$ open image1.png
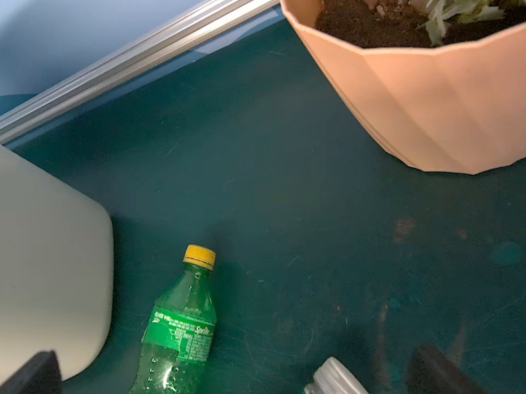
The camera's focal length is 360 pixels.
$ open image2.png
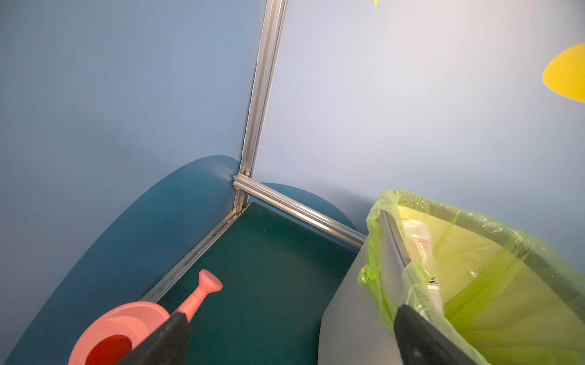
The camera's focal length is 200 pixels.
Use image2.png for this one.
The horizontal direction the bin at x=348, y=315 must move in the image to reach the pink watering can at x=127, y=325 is left.
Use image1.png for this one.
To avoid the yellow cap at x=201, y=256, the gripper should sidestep right.
